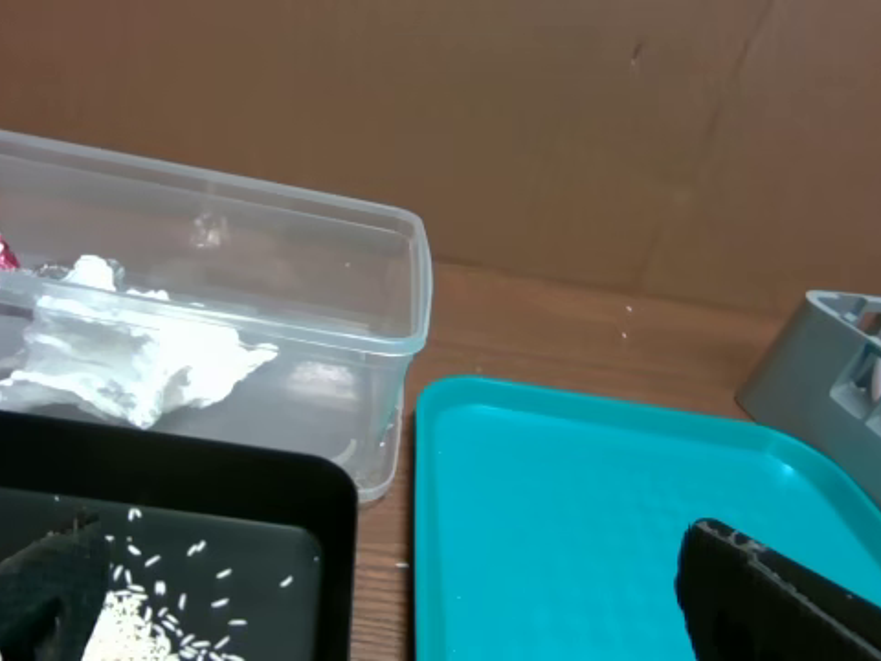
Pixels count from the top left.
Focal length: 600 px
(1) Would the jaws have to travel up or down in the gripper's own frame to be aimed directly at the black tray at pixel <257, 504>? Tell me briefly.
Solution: The gripper should go down.
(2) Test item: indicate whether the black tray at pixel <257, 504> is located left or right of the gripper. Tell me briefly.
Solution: Left, judging by the image.
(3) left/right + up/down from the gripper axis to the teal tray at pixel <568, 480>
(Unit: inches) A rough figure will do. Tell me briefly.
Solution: Shift 4 in right and 7 in down.
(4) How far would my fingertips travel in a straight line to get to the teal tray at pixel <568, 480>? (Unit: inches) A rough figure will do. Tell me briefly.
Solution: Something like 12 in.
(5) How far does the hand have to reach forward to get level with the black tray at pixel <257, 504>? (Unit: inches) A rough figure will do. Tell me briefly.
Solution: Estimated 6 in.
